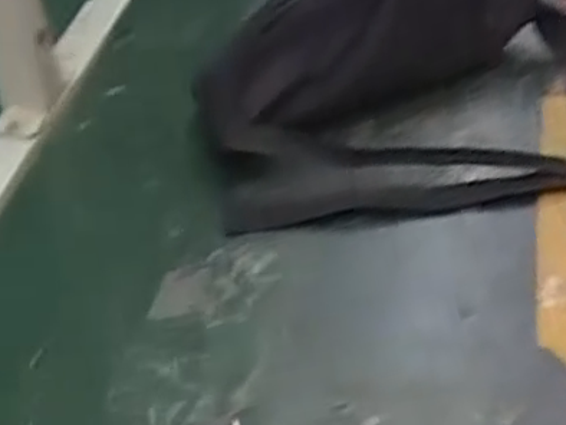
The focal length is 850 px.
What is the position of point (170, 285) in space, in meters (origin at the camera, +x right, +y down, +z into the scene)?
(-0.072, 0.046, 0.539)

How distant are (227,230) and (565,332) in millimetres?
218

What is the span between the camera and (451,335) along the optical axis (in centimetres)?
49.1

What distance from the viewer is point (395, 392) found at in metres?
0.464

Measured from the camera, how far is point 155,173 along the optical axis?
0.638 m

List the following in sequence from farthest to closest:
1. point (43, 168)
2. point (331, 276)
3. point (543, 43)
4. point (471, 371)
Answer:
point (543, 43) > point (43, 168) > point (331, 276) > point (471, 371)

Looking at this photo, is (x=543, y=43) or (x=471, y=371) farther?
(x=543, y=43)

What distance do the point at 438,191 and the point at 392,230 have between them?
4.9 cm

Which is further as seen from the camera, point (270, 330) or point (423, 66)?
point (423, 66)

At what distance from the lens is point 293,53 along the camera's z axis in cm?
63.1

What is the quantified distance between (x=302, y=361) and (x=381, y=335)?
0.160 feet

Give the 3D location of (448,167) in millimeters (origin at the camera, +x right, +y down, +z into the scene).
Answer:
(111, -30, 584)

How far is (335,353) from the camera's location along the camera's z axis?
1.605ft

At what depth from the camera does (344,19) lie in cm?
63.4

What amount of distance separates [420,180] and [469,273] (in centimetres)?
9.1

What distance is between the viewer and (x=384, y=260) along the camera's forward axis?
0.544 m

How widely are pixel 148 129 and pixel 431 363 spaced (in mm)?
316

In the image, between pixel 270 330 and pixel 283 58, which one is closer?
pixel 270 330

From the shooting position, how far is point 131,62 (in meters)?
0.714

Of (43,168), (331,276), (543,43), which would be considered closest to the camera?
(331,276)

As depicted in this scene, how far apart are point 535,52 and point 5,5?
16.09 inches

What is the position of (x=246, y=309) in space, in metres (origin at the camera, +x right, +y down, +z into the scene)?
(-0.022, 0.059, 0.518)

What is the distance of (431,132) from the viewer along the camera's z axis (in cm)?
64.5
